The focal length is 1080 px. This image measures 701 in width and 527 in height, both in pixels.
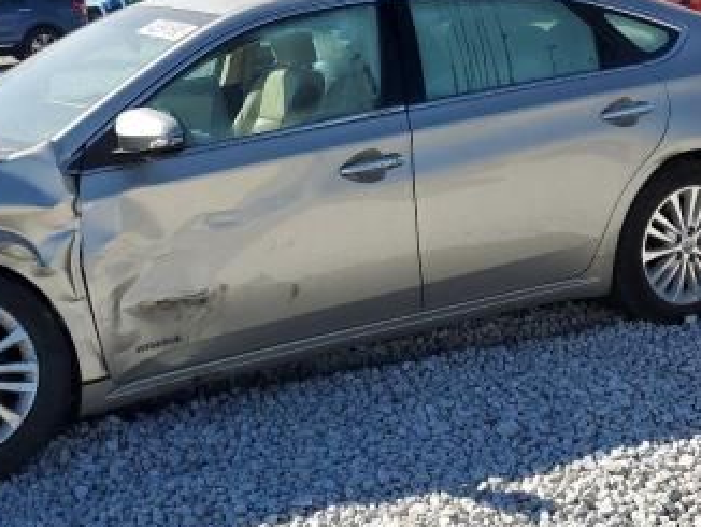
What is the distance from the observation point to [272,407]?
4074mm

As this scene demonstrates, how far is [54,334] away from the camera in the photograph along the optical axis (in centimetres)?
354

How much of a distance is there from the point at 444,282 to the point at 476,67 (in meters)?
0.87

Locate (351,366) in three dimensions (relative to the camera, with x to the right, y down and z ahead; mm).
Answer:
(0, 417, 4446)

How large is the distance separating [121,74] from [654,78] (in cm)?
223

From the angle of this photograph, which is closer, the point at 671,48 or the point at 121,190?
the point at 121,190

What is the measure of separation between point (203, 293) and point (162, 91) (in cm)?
73

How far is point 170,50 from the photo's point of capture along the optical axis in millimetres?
3842

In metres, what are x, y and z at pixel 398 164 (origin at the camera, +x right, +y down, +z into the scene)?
(0.18, -0.37, 4.01)

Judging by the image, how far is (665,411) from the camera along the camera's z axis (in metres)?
3.99

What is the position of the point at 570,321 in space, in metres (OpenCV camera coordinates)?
(0.97, 0.25, 4.91)

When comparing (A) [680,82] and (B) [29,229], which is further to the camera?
(A) [680,82]

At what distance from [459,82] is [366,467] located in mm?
1560

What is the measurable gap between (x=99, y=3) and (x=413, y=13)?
20.2m

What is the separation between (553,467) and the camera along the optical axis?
360 cm

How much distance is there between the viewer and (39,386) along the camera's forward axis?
3.53 m

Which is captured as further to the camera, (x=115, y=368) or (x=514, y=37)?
(x=514, y=37)

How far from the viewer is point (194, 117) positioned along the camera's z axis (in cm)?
381

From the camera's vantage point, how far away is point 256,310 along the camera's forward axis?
384cm

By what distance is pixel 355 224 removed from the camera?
395 centimetres

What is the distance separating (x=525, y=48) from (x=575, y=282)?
98 cm
